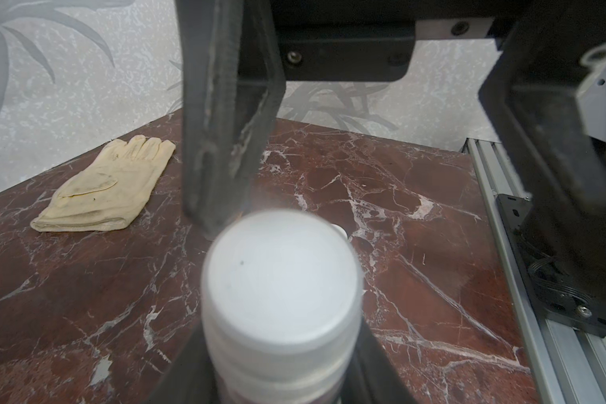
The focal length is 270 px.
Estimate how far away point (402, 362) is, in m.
0.236
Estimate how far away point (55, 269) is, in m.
0.311
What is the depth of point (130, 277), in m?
0.303
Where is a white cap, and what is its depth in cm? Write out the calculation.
Position in the image: (283, 284)
Edges: (202, 307), (361, 307)
Apparent span = 361 − 202 = 159 px
Real span ≈ 3.5 cm
Distance from the camera = focal length × real span ÷ apparent span = 270 × 3.5 ÷ 159 = 5.9 cm
